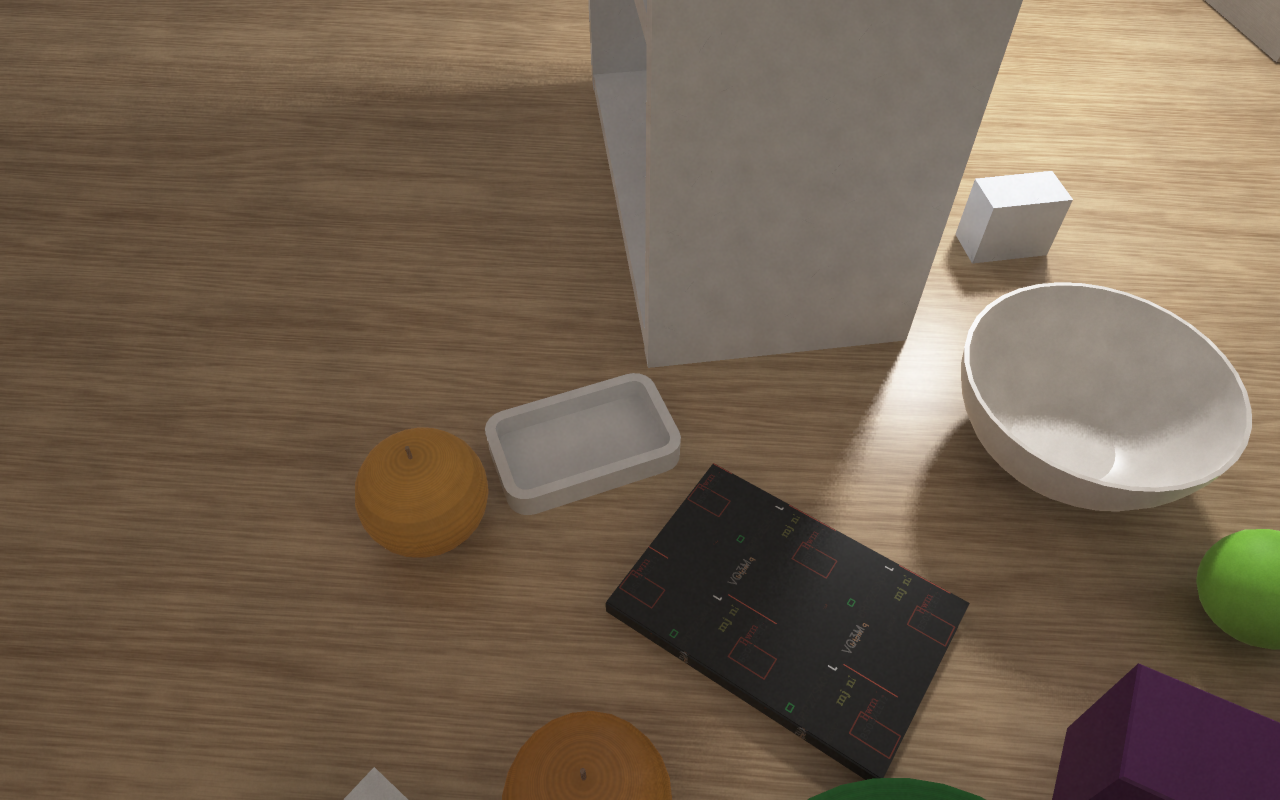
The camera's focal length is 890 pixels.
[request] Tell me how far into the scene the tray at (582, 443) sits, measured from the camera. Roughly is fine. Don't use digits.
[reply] sixty-two centimetres
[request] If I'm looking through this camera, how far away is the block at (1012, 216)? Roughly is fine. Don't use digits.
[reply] seventy-one centimetres
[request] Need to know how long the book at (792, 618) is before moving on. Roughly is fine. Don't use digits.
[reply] eighteen centimetres
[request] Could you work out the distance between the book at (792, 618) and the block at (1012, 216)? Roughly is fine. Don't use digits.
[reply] thirty-nine centimetres
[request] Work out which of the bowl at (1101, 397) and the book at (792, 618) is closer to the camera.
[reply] the book
